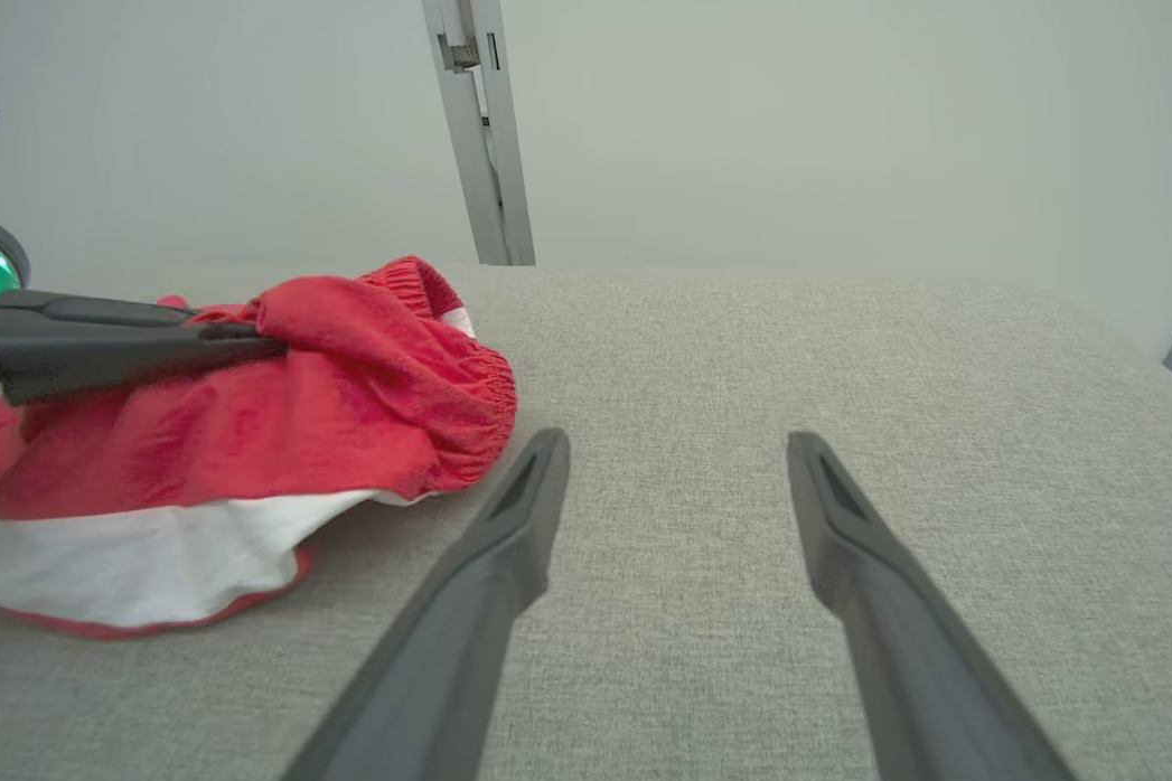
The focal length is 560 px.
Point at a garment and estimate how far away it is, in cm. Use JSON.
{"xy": [138, 496], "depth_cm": 16.7}
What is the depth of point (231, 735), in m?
0.154
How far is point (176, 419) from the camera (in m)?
0.174
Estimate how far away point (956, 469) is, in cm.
23.9
